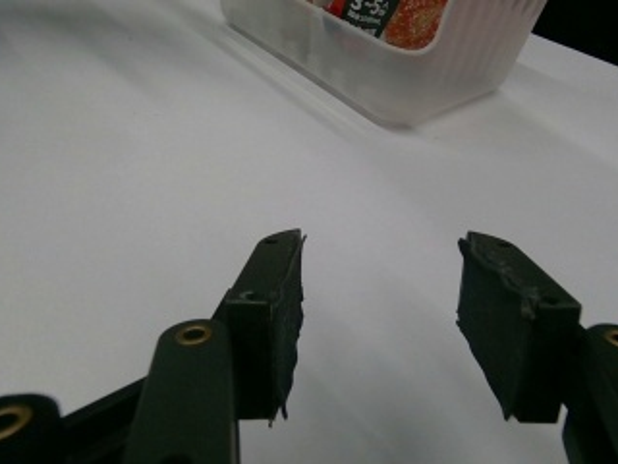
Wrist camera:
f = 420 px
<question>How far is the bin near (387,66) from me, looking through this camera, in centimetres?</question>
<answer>Approximately 23.2cm.</answer>
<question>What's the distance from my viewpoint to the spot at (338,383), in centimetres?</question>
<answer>Approximately 14.6cm.</answer>
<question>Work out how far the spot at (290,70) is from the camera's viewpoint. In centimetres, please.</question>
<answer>Approximately 30.7cm.</answer>
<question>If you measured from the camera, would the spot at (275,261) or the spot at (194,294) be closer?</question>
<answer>The spot at (275,261).</answer>
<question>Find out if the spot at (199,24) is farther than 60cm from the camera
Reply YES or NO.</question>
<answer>NO.</answer>
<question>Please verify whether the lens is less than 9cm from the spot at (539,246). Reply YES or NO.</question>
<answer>NO.</answer>
